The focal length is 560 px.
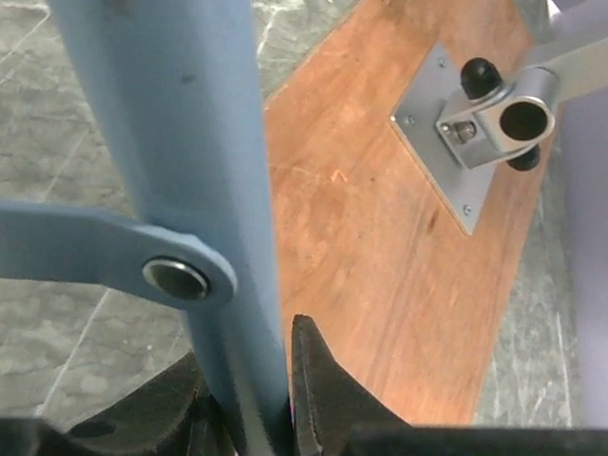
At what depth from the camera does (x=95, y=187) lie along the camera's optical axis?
211 mm

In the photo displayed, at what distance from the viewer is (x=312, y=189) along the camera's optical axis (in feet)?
0.913

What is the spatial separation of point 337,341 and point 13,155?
0.162 metres

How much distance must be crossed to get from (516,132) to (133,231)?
32.8cm

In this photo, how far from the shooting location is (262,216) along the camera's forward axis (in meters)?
0.069

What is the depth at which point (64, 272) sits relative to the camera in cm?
6.8

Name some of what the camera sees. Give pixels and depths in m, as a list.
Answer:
- thin blue tripod leg [169, 106]: 0.053 m
- wooden board [374, 208]: 0.311 m

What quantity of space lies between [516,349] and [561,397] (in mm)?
80

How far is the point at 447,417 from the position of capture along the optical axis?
31.9 centimetres

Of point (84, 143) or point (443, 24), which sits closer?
point (84, 143)

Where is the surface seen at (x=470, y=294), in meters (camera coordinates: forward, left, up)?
(0.364, -0.109, -0.044)

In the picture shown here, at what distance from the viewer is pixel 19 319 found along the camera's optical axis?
0.593 ft

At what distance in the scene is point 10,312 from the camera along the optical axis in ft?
0.590

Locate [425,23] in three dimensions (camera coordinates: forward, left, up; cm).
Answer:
(40.0, -8.6, 14.3)

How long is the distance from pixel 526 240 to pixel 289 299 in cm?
29.3

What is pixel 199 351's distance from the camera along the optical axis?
0.082 metres

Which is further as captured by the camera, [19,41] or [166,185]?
[19,41]

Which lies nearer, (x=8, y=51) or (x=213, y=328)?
(x=213, y=328)
